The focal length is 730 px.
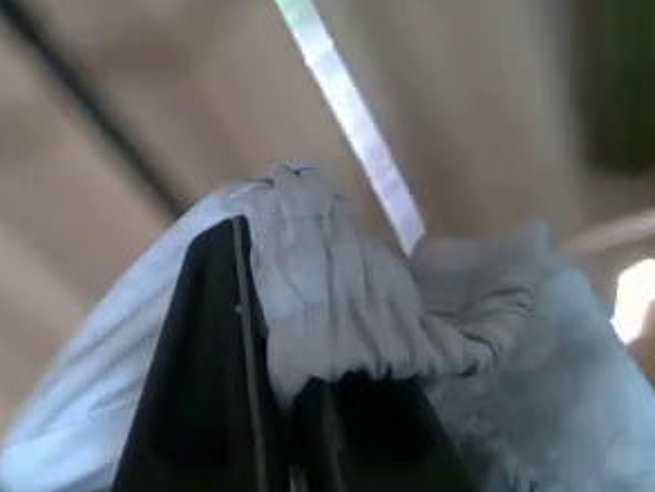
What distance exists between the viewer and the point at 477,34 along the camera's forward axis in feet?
2.521

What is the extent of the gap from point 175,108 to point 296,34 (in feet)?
0.452

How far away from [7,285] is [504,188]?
624mm

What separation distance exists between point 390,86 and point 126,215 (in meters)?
0.322

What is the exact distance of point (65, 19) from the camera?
0.624m

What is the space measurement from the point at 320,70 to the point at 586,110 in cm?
35.4

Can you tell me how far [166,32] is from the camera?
65.8 cm

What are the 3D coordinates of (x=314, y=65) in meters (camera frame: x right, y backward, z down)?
(-0.016, -0.733, -0.179)

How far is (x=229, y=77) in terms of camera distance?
2.332 ft

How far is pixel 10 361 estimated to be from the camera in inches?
36.09

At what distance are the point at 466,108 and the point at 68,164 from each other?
43.7 cm

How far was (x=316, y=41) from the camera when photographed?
0.714 metres

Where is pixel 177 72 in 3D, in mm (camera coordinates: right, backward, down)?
(-146, -691, -168)

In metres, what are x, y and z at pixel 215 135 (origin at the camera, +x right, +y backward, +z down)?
(-0.119, -0.757, -0.116)

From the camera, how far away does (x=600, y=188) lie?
1.023 meters

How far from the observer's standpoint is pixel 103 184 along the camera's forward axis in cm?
76.7

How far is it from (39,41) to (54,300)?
548 mm

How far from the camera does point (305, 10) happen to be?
0.688 meters
